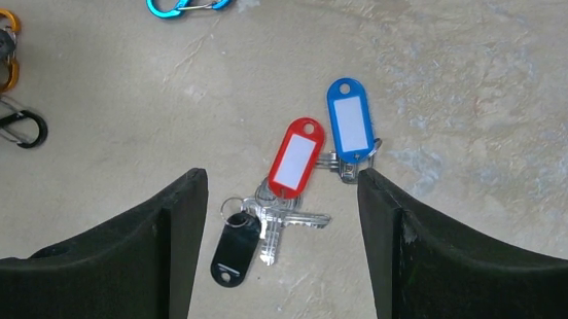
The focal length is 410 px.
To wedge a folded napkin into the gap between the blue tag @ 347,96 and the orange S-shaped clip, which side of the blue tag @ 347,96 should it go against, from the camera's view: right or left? left
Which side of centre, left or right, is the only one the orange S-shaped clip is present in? left
